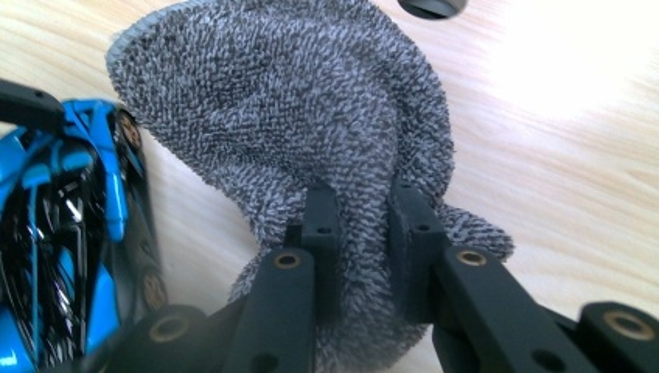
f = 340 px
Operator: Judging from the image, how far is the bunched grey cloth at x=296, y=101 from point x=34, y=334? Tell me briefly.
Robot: Estimated: 0.134 meters.
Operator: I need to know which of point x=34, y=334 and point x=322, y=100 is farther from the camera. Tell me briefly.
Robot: My answer is point x=34, y=334.
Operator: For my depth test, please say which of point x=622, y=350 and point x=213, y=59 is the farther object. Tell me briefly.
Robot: That would be point x=213, y=59.
